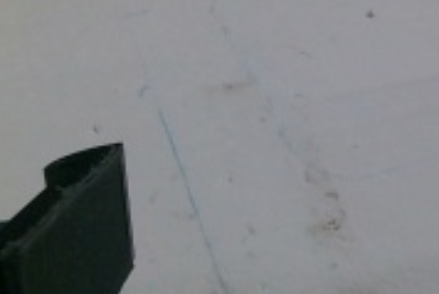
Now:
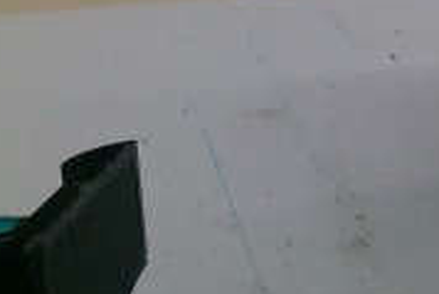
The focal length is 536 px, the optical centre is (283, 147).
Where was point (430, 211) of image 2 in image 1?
[410, 182]
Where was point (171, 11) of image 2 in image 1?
out of view
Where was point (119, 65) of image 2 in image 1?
[70, 47]
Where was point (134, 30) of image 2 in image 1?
[87, 8]
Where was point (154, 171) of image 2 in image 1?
hidden
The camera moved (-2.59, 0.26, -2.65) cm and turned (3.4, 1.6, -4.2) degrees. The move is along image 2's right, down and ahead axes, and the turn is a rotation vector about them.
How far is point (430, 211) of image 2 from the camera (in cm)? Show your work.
Match in image 1: (410, 182)
Lens distortion: small
Without the rotation = (410, 182) rotated by (-3.4, -1.6, 4.2) degrees = (391, 222)
Parallax in x = 391 - 430 = -39 px
Pixels from centre = 391 - 283 = 108 px
Depth = (focal length * move right - pixels from centre * move ahead) / parallax = (536 * (-2.59) - 108 * (-2.65)) / (-39) = (-1388.24 - (-286.2)) / (-39) = -1102.04 / (-39) = 28.3 cm
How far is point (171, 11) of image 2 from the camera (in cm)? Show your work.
Match in image 1: out of view, so can't triangulate
Estimated depth: about 38.9 cm
